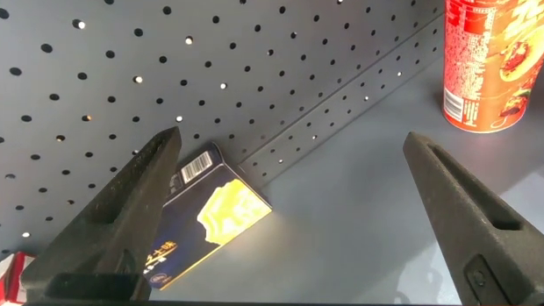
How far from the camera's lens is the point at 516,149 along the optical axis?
254mm

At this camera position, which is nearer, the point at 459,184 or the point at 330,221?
the point at 459,184

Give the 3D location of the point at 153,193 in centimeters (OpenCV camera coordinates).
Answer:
(-4.1, 1.4, 9.8)

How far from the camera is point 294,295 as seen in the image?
26.4 centimetres

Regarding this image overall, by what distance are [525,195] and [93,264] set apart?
0.992 ft

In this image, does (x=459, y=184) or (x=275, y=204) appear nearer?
(x=459, y=184)

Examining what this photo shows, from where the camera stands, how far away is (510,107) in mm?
253

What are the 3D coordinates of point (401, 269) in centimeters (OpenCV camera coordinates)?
(10.9, 9.8, 24.0)

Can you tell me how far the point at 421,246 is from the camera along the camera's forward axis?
244 millimetres

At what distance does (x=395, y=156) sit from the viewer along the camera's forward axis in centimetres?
30.1

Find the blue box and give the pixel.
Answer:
(211, 209)

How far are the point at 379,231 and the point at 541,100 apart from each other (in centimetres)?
19.6

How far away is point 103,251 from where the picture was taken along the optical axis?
2.75 inches

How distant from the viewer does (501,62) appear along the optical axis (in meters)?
0.223

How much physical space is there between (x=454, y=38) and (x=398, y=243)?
0.177m

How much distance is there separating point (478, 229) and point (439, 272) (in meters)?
0.181

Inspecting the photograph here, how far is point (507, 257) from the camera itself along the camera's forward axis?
7.1 cm
